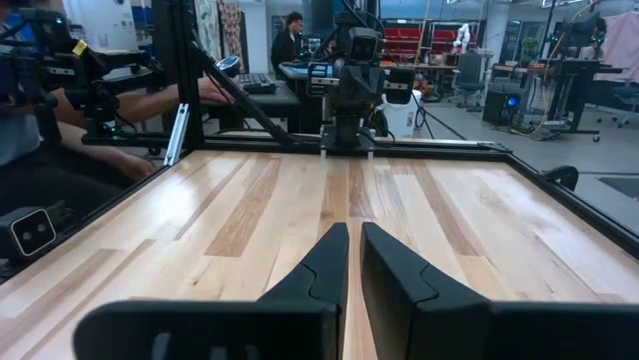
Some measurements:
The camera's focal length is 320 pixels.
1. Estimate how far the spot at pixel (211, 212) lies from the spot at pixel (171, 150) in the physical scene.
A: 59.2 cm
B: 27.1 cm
B: 27.1 cm
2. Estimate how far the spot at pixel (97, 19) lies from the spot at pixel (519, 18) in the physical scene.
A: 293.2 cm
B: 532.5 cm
B: 532.5 cm
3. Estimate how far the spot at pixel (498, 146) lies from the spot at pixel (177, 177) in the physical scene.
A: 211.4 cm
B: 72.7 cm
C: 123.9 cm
B: 72.7 cm
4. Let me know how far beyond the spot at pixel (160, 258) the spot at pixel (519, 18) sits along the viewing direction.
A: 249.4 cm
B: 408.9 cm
B: 408.9 cm
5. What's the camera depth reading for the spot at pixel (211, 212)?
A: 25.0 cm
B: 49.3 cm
B: 49.3 cm
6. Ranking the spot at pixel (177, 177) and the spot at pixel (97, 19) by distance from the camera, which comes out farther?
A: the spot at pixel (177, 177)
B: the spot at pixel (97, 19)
B: the spot at pixel (97, 19)
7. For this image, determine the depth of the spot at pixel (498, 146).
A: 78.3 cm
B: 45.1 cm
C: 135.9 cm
A: 78.3 cm
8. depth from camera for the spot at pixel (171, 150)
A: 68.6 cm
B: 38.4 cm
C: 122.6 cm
A: 68.6 cm
